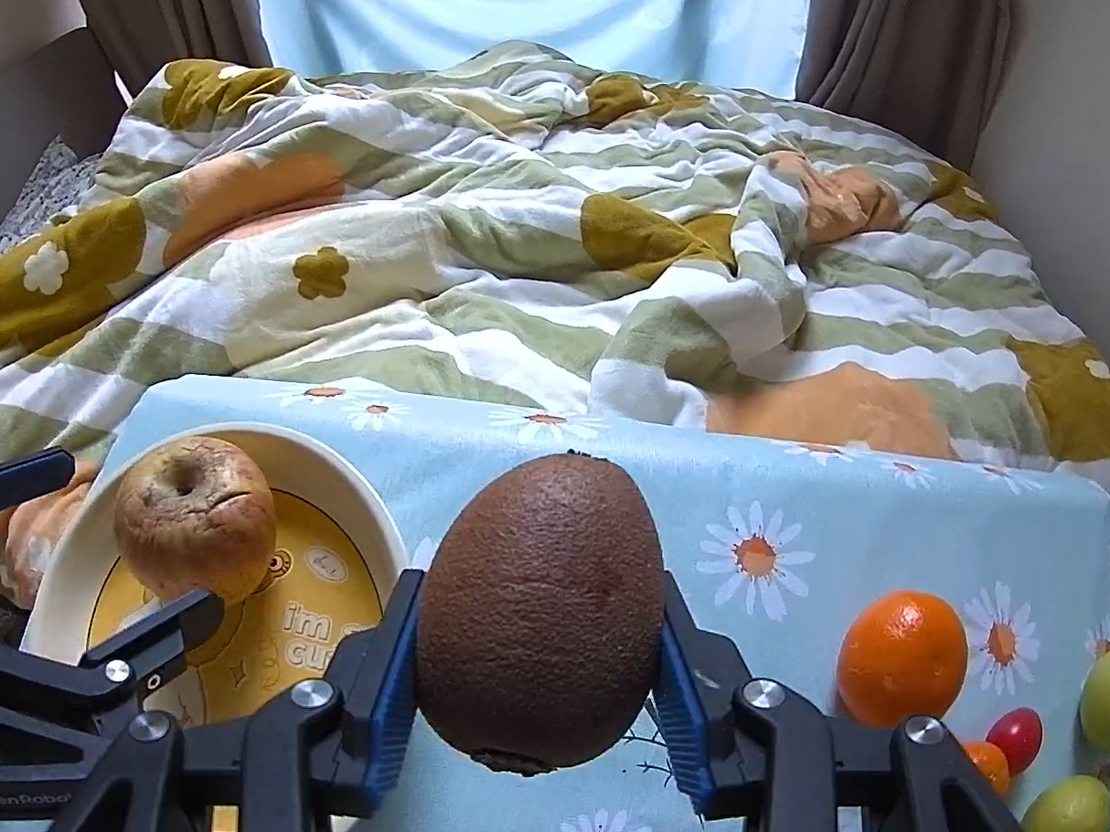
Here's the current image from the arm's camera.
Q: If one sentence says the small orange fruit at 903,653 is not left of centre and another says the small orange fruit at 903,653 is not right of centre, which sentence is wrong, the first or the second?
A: The second.
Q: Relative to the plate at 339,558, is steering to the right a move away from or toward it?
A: Away from.
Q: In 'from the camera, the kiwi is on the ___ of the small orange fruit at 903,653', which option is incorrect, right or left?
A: Right.
